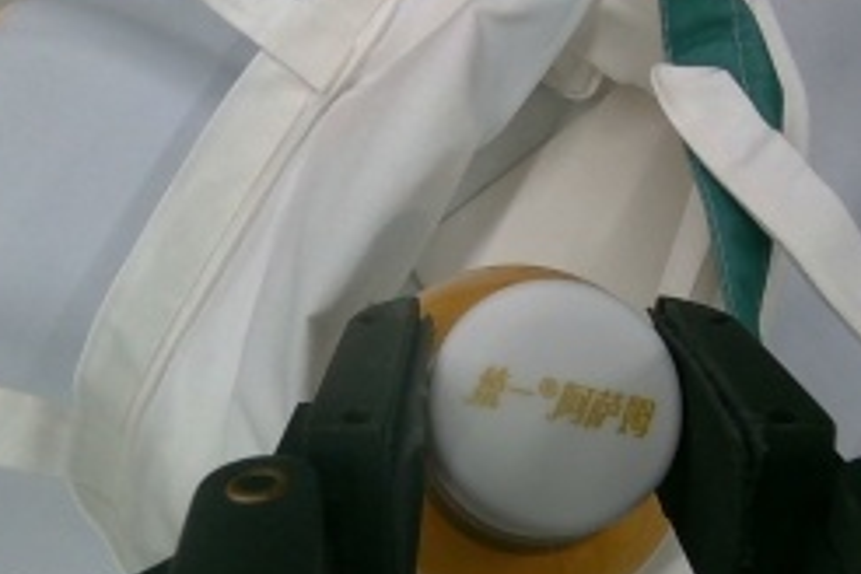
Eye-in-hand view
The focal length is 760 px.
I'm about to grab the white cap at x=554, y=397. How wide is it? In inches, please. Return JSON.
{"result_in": 1.2}
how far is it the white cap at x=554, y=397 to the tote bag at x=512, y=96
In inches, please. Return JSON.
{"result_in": 8.1}
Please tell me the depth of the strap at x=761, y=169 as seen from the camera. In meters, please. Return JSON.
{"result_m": 0.232}
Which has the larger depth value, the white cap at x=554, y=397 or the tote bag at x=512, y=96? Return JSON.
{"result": "tote bag"}
